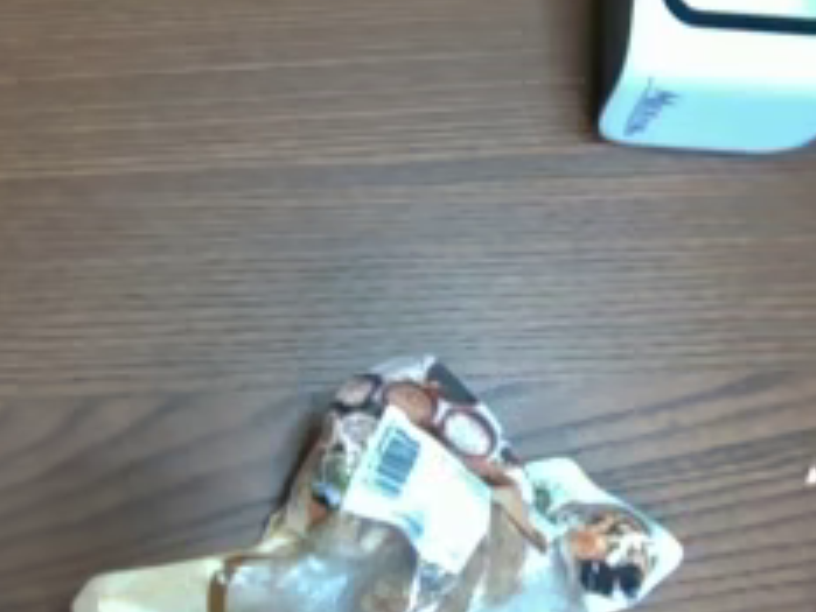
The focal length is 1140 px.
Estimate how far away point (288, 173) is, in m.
0.461
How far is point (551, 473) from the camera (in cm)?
43.3
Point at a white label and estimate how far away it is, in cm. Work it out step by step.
Position in the image: (411, 491)
Edge pixels: (365, 454), (484, 534)
Span in the image = √((484 − 365)² + (534 − 454)²) = 143 px
True span ≈ 5.1 cm
Depth = focal length × true span ÷ span in the image = 1140 × 5.1 ÷ 143 = 40.7 cm
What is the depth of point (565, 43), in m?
0.477
